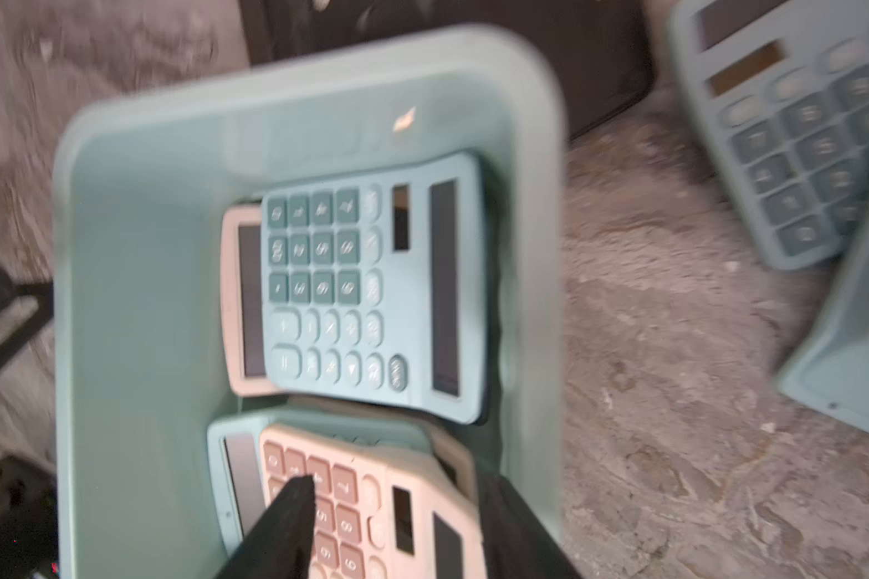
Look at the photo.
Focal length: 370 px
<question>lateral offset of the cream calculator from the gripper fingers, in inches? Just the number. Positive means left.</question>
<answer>3.9</answer>
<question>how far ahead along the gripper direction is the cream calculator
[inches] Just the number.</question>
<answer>5.4</answer>
